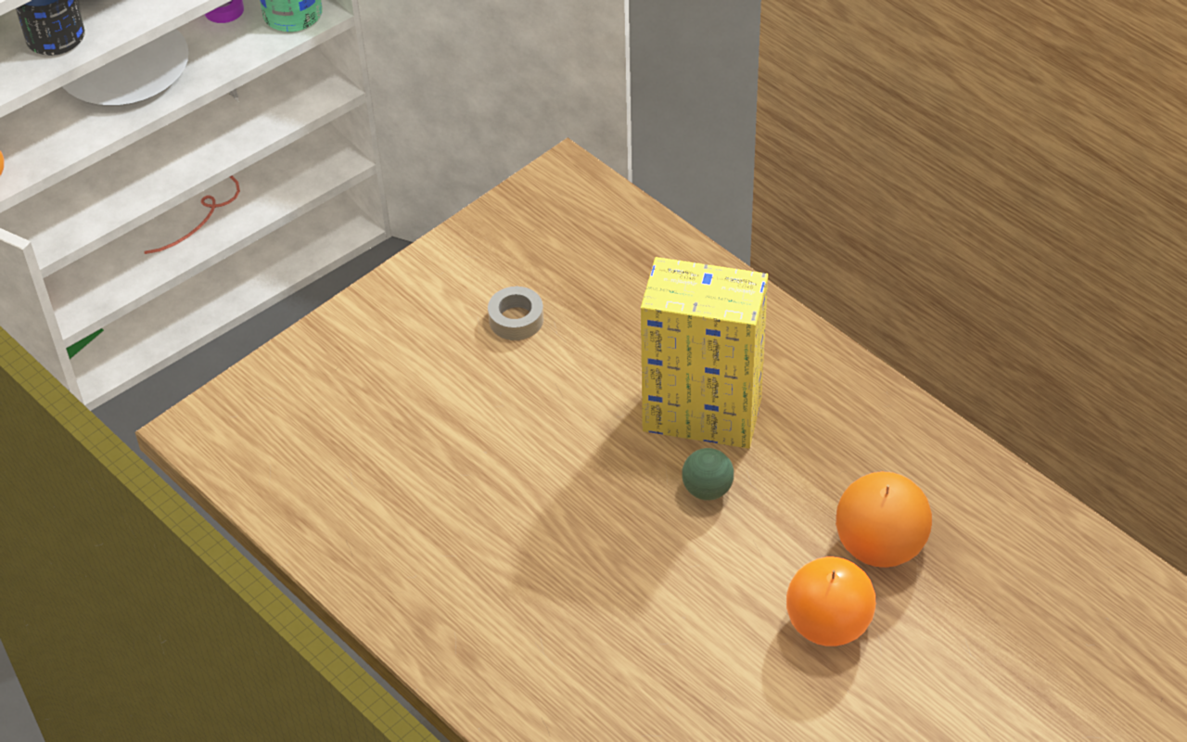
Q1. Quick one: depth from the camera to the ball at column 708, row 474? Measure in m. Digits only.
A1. 1.88

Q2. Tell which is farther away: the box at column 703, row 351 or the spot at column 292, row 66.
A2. spot at column 292, row 66

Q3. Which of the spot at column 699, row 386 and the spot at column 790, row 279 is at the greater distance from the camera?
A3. spot at column 790, row 279

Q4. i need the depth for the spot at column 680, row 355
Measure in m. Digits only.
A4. 1.87

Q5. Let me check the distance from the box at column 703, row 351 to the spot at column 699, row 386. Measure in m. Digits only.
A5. 0.05

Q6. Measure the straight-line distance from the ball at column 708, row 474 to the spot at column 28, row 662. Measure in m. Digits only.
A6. 0.66

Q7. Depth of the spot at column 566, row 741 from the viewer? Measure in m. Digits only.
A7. 1.76

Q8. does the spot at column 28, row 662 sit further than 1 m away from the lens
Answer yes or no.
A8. Yes.

